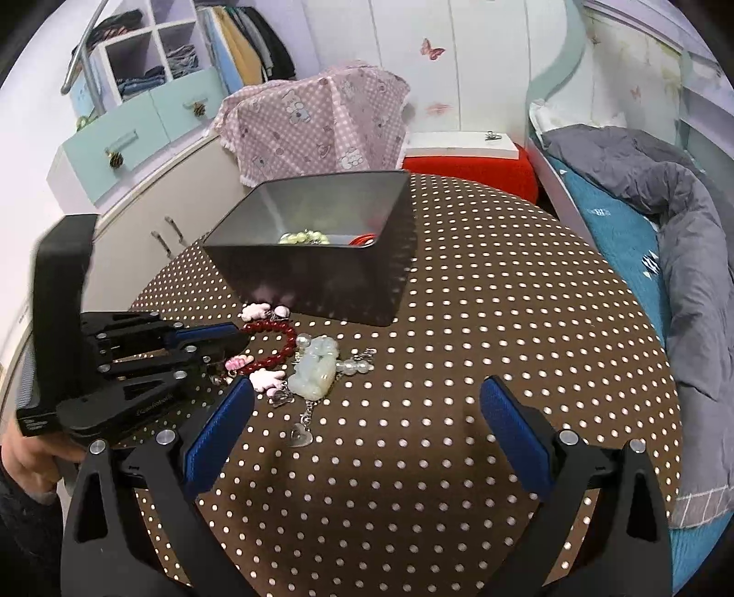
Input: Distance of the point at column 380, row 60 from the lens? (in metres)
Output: 1.093 metres
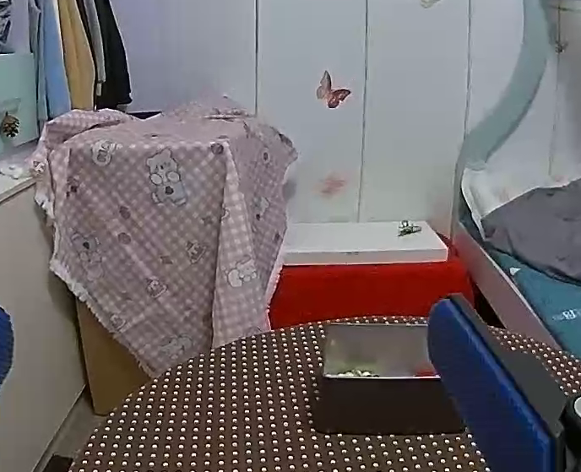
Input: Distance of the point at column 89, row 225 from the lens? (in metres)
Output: 1.218 metres
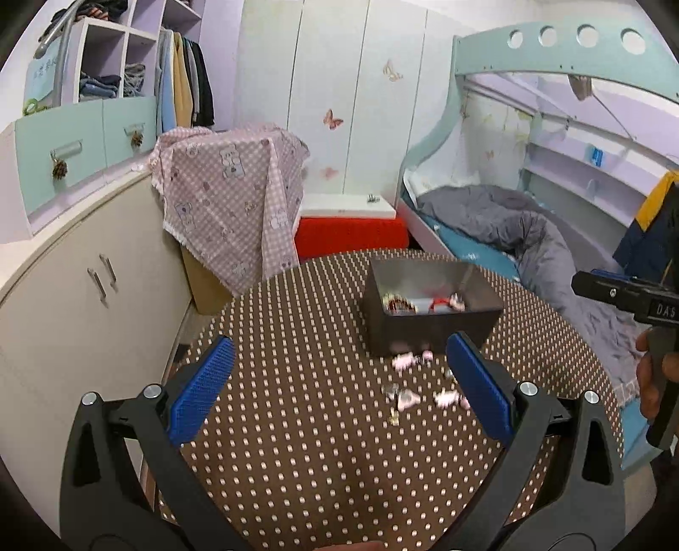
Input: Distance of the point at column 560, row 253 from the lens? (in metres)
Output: 0.744 metres
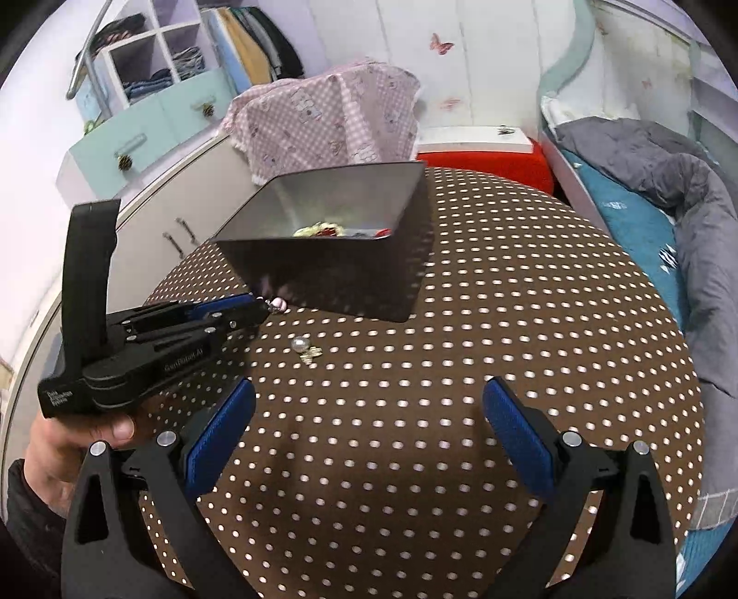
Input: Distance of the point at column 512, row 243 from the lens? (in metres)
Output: 0.204 metres
